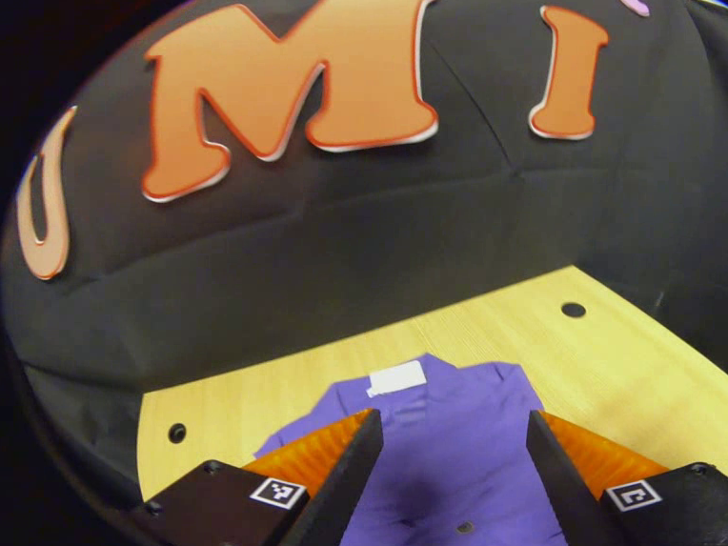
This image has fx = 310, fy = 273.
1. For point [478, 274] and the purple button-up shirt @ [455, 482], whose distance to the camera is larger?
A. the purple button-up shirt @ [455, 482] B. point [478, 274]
B. point [478, 274]
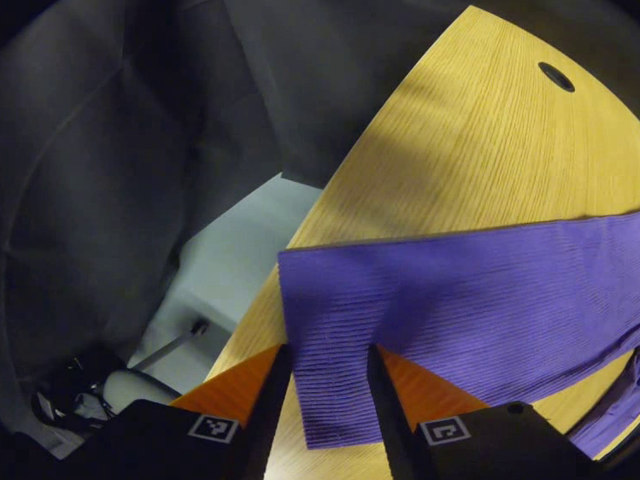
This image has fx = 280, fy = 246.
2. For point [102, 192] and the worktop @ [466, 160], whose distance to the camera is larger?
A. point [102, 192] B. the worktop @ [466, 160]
A. point [102, 192]
